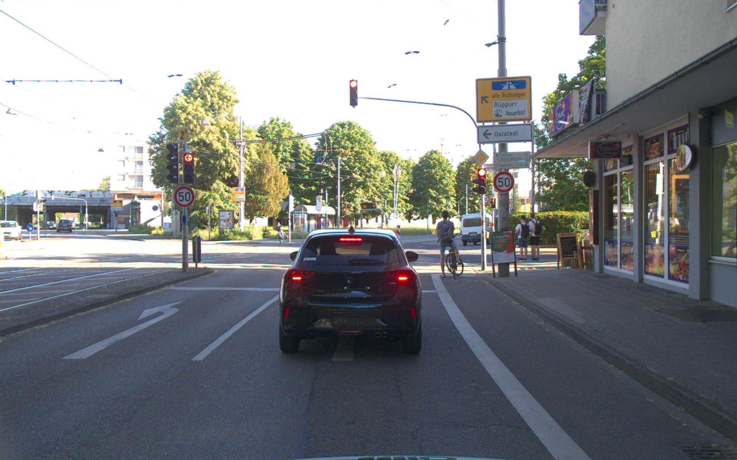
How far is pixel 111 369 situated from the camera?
643 centimetres

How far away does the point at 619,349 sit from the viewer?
7058 millimetres

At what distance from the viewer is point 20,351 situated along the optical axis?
7312 mm

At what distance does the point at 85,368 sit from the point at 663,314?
7.65 metres

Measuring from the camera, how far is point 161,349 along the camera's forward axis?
24.4ft

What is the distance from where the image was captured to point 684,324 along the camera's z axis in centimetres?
824

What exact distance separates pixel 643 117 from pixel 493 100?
6.35 meters

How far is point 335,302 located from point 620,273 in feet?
35.2

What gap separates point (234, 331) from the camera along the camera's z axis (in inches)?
343

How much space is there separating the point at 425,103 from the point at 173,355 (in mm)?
15267

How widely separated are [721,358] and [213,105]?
190ft

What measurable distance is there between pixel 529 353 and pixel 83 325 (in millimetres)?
6314

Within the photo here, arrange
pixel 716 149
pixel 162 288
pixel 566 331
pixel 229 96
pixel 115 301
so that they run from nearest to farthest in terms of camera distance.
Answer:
pixel 566 331 → pixel 716 149 → pixel 115 301 → pixel 162 288 → pixel 229 96

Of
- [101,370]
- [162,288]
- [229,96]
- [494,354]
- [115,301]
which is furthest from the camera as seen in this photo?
[229,96]

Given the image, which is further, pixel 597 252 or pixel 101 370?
pixel 597 252

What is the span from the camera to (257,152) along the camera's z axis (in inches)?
2497

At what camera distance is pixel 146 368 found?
650 centimetres

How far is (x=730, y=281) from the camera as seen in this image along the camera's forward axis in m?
10.0

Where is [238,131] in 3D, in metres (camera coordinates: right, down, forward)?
(-13.03, -8.68, 59.62)

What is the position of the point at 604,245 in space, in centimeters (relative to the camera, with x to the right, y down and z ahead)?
(622, 50, 1673)

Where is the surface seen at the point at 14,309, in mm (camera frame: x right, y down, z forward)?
(-6224, 1371, 10697)

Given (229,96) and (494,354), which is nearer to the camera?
(494,354)

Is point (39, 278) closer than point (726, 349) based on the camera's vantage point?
No
